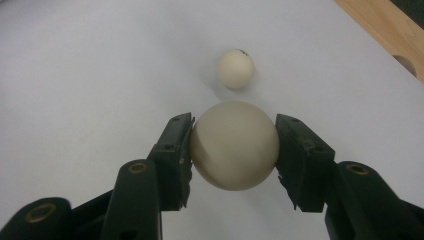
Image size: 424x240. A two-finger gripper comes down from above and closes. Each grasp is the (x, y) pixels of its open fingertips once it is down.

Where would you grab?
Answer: [[207, 62], [256, 87]]

